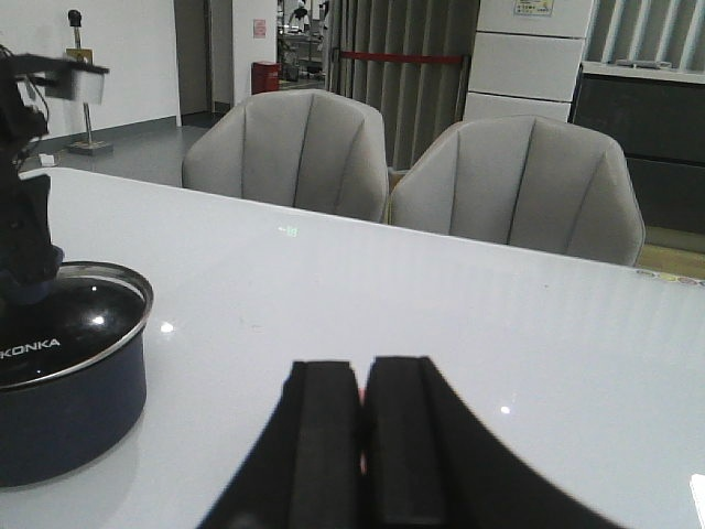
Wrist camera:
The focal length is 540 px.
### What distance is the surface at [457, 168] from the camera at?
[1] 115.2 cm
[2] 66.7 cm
1

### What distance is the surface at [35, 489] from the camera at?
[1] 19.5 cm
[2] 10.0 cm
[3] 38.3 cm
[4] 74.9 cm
3

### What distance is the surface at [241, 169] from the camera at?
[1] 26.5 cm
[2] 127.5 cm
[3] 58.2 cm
2

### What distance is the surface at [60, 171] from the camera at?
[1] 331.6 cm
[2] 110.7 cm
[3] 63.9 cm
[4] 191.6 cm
2

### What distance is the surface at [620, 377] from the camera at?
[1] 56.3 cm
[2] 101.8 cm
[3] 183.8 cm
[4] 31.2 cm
1

